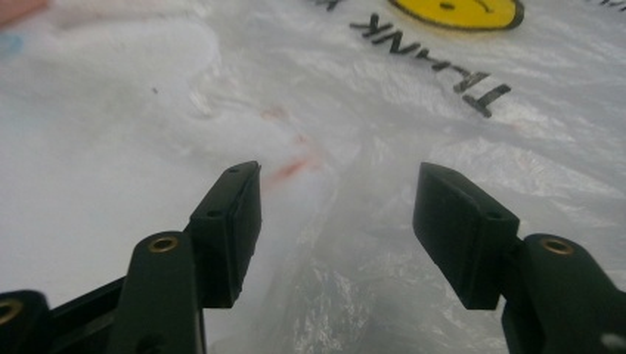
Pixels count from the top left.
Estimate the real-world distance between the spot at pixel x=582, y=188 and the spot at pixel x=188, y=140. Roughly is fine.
8 inches
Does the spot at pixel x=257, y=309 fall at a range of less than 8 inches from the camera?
Yes
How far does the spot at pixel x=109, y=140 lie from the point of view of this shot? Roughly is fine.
8 inches
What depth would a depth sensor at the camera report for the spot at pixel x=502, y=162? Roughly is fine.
6 inches
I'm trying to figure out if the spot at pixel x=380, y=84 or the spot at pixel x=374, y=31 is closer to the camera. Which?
The spot at pixel x=380, y=84
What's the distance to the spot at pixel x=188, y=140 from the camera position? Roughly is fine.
7 inches
